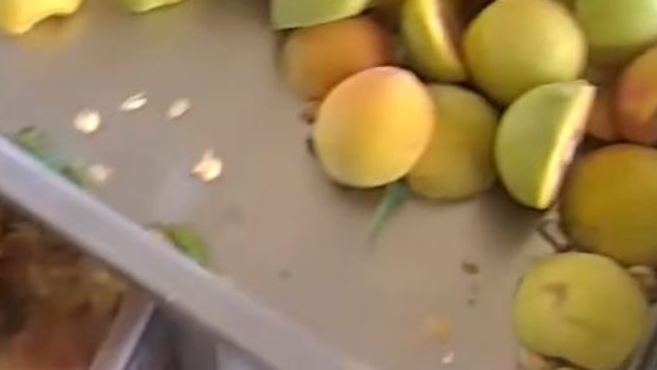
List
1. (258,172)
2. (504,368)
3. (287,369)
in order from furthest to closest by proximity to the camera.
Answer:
(258,172)
(504,368)
(287,369)

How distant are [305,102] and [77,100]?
0.126 meters

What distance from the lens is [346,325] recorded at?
435 millimetres

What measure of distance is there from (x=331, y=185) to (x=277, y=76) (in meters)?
0.082

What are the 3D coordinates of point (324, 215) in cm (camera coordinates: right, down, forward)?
(-0.2, 1.5, 45.7)

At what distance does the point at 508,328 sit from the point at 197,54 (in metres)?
0.234

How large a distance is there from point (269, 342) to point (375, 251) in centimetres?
10.7

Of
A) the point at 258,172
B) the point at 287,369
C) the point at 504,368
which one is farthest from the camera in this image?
the point at 258,172

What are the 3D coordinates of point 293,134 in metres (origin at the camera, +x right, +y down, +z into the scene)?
(-0.019, -0.027, 0.472)

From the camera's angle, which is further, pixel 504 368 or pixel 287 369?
pixel 504 368

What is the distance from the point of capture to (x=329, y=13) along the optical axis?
474mm

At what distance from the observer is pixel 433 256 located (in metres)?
0.447

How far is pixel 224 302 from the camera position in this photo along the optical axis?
36.8cm

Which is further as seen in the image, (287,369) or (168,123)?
(168,123)

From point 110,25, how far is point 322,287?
213 mm

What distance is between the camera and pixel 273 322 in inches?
14.44

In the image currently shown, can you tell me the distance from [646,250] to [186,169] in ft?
0.765

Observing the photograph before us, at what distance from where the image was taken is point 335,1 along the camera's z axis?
472 mm

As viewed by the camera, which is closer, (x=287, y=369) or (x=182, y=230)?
(x=287, y=369)

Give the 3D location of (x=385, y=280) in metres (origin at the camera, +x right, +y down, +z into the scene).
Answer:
(0.029, 0.048, 0.448)

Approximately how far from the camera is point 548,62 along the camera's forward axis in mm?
451

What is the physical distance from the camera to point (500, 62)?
1.508 feet

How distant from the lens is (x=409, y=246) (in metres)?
0.452
